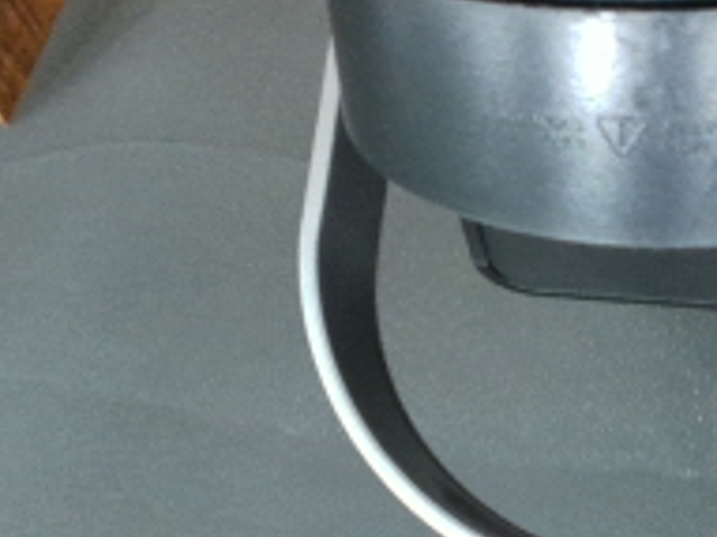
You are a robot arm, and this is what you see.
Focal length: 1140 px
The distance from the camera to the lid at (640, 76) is 141 millimeters.
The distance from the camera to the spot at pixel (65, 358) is 503 millimeters.
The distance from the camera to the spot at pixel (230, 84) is 561 millimeters.
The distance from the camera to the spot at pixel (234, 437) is 463 millimeters.
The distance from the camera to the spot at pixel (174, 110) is 563 millimeters.
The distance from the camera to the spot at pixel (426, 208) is 505 millimeters.
